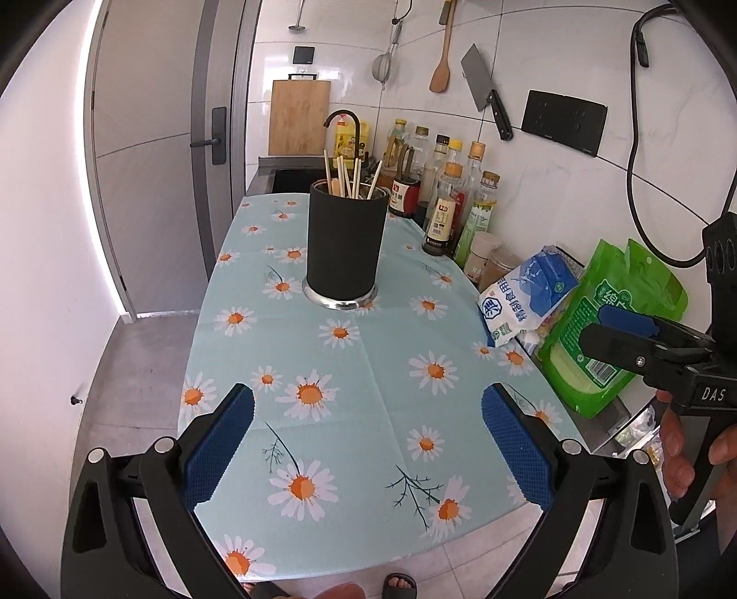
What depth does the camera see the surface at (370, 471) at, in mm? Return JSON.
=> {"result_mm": 237}
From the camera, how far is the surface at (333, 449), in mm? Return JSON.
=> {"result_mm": 251}
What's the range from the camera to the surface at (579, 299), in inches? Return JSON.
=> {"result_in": 12.5}
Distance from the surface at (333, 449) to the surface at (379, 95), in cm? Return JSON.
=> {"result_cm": 137.5}
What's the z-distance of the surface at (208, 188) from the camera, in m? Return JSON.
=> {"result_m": 1.139}
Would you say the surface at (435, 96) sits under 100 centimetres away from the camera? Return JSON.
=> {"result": true}
